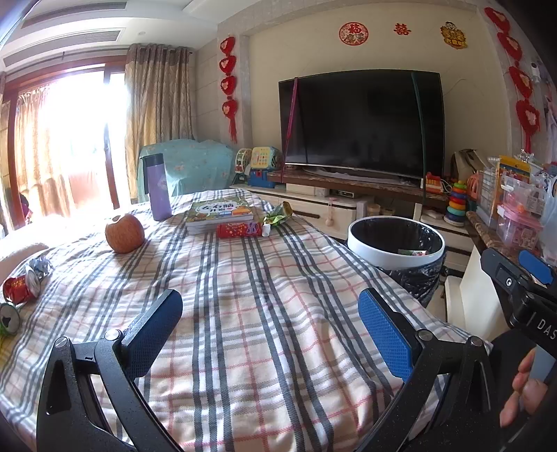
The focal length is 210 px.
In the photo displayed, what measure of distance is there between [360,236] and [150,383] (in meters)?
0.45

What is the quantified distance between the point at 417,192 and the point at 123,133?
2.78 meters

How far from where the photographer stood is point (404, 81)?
0.87m

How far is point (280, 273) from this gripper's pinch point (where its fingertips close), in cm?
18.6

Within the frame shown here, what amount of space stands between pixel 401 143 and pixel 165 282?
136.8cm

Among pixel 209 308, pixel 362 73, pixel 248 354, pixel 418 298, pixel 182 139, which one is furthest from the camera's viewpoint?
pixel 182 139

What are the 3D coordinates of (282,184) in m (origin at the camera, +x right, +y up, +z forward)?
(0.114, 0.357, 1.717)

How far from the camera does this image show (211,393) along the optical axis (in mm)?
141

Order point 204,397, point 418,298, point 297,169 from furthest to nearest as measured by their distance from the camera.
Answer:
point 297,169 > point 418,298 > point 204,397

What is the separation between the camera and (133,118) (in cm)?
186.4

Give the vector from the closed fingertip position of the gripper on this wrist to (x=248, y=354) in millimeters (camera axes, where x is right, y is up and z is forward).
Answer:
(-19, -90, 56)

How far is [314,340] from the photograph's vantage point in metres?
0.19

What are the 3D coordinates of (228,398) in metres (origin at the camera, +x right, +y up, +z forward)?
(-0.033, -0.143, 0.137)

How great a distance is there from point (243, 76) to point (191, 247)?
82.21 inches

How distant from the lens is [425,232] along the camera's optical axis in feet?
1.23

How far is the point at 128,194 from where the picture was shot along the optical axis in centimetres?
215.6

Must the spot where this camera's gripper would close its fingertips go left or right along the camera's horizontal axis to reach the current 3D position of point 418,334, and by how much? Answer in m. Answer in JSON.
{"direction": "right", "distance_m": 0.060}

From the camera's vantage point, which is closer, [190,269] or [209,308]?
[209,308]

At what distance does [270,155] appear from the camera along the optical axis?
1719 mm

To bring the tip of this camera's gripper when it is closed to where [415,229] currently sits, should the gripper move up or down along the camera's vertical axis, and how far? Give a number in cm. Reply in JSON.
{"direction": "up", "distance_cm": 3.1}

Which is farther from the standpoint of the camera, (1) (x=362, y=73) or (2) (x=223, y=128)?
(2) (x=223, y=128)

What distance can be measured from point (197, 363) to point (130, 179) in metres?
2.52

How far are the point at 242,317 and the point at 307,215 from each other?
127.3 centimetres

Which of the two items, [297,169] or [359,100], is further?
[297,169]

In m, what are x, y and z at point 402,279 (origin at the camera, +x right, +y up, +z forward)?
(0.207, -0.078, 0.279)

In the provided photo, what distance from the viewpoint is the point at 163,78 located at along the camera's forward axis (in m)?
1.94

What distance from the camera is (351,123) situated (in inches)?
48.80
